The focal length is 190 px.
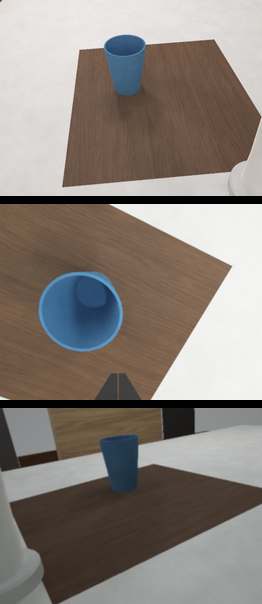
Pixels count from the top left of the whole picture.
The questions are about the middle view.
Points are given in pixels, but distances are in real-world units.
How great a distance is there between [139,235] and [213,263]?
121 millimetres

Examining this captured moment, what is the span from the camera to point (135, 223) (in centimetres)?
27.5

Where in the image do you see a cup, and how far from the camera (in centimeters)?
(81, 311), 27.5 centimeters

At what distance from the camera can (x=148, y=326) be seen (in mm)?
320

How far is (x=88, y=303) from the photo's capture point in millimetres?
298

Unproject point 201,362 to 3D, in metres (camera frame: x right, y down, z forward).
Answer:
(0.125, 0.107, 0.345)

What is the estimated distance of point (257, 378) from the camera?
36.2 cm

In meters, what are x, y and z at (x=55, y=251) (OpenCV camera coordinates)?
(-0.111, -0.075, 0.277)

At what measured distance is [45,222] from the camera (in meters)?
0.266

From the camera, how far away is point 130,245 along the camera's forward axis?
28.3cm

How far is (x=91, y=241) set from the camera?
27.7 centimetres

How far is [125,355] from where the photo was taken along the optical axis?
33.2 centimetres
